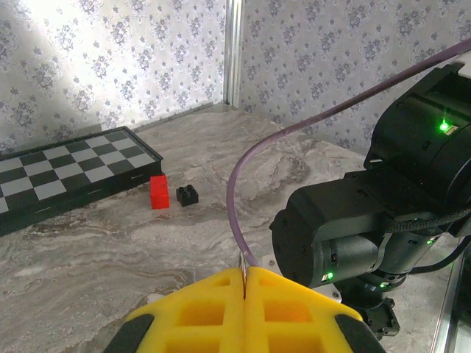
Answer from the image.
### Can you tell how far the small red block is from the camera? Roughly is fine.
510 mm or so.

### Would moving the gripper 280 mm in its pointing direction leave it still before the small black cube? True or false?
true

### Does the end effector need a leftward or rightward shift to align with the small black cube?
Left, as far as I can tell.

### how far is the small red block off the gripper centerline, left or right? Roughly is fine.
That's 147 mm left.

